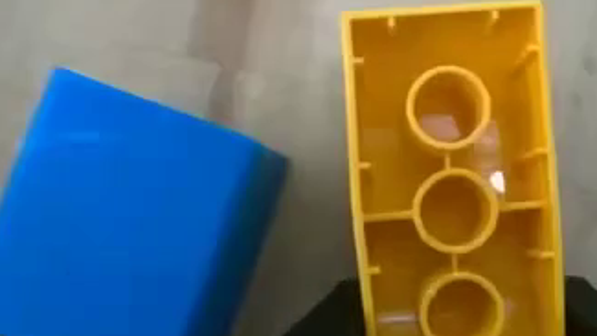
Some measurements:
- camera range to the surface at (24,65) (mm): 126
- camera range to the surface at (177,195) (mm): 87
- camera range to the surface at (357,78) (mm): 94
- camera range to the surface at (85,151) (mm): 89
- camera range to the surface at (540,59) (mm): 86
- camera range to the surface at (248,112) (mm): 119
